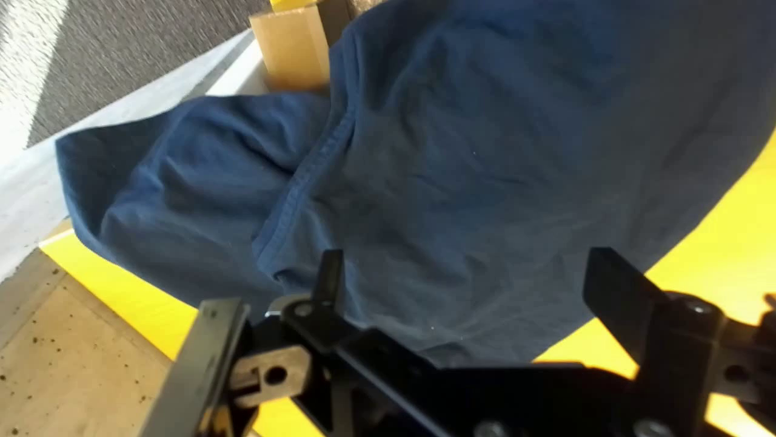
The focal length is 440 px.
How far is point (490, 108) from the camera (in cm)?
22.6
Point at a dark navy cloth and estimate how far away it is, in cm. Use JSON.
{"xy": [529, 131], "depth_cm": 22.4}
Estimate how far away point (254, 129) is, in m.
0.26
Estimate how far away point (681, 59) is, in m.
0.21
